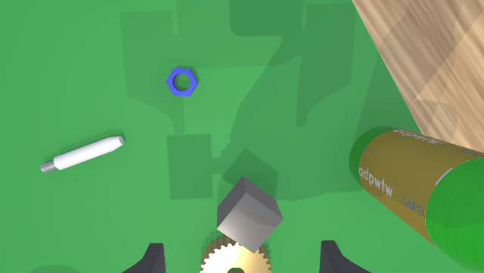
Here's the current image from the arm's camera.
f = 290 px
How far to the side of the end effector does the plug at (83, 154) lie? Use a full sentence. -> Compared with the fingertips, the plug at (83, 154) sits off to the side by 96 millimetres left.
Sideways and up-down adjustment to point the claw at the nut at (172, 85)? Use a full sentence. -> Aiming the tool tip at the nut at (172, 85) without moving forward requires 41 millimetres left and 70 millimetres up.
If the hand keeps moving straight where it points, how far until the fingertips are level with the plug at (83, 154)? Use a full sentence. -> For the fingertips to be even with the plug at (83, 154), the arm must advance 61 millimetres.
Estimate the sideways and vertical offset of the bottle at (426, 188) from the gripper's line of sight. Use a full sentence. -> Pointing the fingers straight at the bottle at (426, 188) calls for a shift of 80 millimetres right and 30 millimetres up.
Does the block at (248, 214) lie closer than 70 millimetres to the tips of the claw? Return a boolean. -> True
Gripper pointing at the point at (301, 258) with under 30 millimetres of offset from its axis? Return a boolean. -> False
